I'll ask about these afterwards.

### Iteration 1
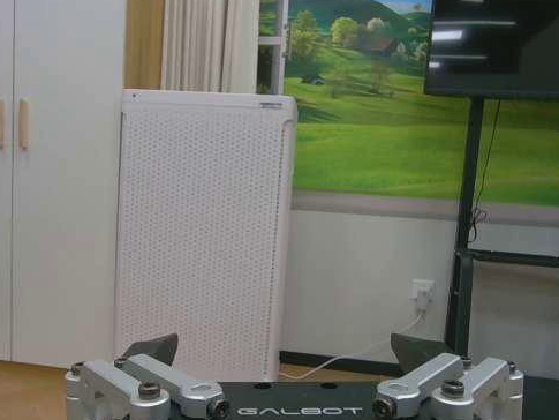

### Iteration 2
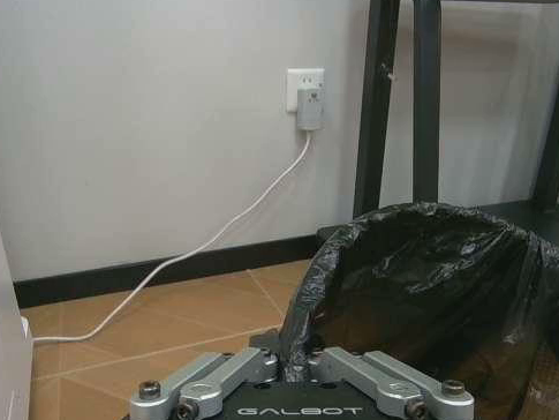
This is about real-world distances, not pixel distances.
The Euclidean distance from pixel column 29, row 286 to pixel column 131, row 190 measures 0.9 feet.
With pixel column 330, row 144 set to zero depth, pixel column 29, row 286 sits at -0.6 feet.
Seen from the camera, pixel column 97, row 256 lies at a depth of 3.0 feet.
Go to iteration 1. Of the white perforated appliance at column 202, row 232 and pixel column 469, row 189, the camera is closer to the white perforated appliance at column 202, row 232.
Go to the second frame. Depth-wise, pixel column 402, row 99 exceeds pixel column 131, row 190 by 0.6 feet.
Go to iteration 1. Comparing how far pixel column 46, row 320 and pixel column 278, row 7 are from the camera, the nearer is pixel column 46, row 320.
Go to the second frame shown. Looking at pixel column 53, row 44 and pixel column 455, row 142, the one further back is pixel column 455, row 142.
